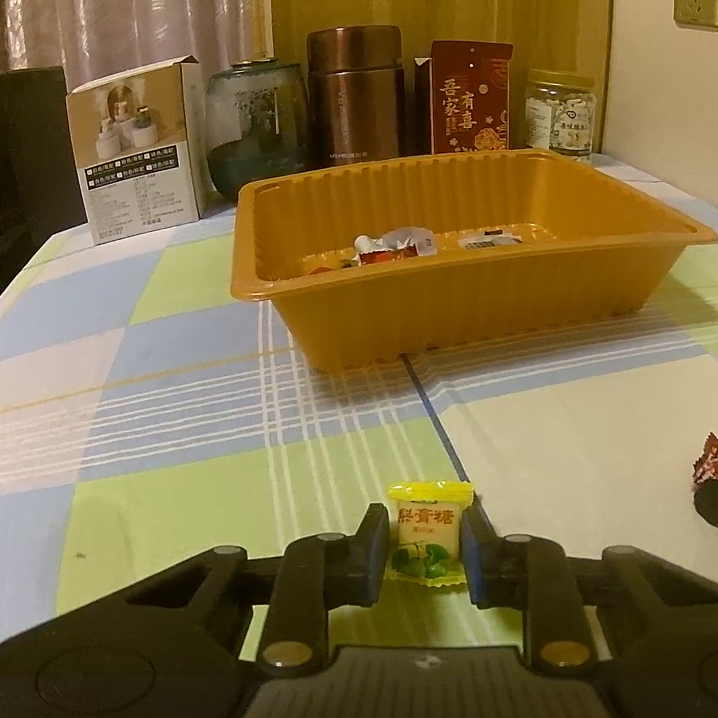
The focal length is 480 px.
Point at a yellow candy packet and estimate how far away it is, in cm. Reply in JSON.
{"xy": [428, 538], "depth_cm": 14.8}
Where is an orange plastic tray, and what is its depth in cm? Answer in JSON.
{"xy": [472, 306], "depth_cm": 23.0}
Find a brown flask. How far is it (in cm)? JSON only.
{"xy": [355, 96], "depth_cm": 44.1}
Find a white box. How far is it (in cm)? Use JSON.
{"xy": [135, 153], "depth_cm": 36.9}
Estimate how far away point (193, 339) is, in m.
0.267
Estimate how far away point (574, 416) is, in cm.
21.3
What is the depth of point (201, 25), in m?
0.877
